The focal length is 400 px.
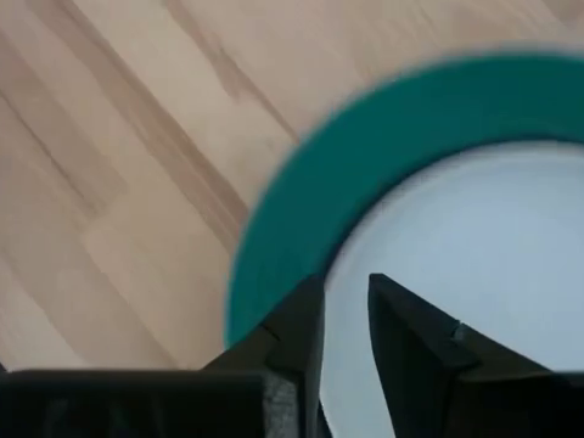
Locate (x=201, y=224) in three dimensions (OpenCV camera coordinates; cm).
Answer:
(-5.2, 0.3, 22.8)

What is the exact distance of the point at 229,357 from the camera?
0.06m

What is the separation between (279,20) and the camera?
219mm

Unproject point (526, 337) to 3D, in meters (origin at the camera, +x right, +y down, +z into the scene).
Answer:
(0.118, 0.060, 0.191)

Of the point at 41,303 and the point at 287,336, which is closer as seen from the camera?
the point at 287,336

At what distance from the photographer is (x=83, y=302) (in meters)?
0.24

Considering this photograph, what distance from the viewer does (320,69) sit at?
21.5 cm

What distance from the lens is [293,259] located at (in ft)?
0.66

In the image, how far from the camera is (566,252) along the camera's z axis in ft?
0.62

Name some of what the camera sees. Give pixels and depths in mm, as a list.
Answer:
- white plate [523,268]: 192 mm
- teal plate [304,219]: 200 mm

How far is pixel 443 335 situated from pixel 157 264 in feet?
0.64

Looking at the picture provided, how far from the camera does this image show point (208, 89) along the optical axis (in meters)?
0.23

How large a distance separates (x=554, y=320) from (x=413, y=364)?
16.1 cm

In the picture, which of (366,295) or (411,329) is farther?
(366,295)

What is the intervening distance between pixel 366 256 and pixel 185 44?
158 mm

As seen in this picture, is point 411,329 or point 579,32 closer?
point 411,329

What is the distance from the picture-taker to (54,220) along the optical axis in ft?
0.80

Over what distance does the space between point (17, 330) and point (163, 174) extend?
0.450ft
